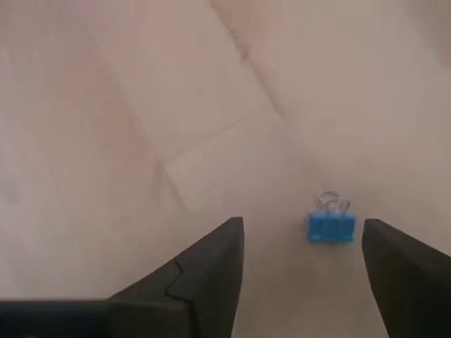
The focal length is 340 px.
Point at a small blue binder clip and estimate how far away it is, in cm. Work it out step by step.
Pixel: (331, 228)
Opposite edges: (332, 191), (332, 241)
Apparent size = 241 - 191 = 50 px
Actual size: about 1.8 cm
Distance from the camera = focal length * actual size / apparent size = 340 * 1.8 / 50 = 12.2 cm
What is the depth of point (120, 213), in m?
0.118
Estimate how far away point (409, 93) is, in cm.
13.3
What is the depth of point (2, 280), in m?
0.112
